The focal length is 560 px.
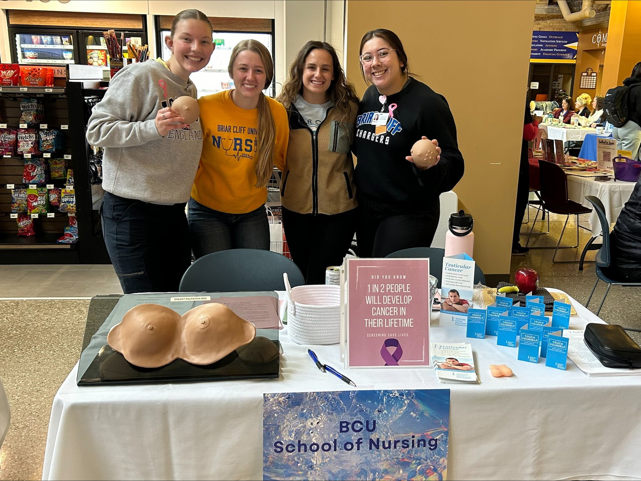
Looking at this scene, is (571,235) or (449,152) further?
(571,235)

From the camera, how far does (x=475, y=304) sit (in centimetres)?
175

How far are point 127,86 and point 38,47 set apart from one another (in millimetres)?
7134

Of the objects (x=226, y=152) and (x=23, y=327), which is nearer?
(x=226, y=152)

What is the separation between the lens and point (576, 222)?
665 centimetres

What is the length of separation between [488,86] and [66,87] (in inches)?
130

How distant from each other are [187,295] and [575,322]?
3.92 feet

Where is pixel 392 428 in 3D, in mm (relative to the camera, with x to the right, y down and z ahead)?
(171, 448, 1334)

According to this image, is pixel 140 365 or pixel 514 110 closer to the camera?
pixel 140 365

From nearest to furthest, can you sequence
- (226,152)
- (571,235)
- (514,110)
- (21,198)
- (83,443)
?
(83,443) < (226,152) < (514,110) < (21,198) < (571,235)

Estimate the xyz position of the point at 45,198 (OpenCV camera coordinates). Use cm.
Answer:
(-241, -37, 505)

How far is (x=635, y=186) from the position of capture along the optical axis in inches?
133

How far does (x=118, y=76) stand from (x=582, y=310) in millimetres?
1972

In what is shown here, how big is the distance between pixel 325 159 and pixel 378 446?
1.49m

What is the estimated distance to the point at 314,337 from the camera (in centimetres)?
156

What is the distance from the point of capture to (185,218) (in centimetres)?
256

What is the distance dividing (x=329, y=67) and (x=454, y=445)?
166 centimetres

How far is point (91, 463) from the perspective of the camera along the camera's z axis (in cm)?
132

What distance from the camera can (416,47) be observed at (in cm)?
383

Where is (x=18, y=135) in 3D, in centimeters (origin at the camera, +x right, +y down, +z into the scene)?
(-254, -89, 486)

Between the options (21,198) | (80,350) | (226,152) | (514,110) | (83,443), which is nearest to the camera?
(83,443)

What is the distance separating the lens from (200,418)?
131 centimetres

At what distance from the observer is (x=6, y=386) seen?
9.29 feet
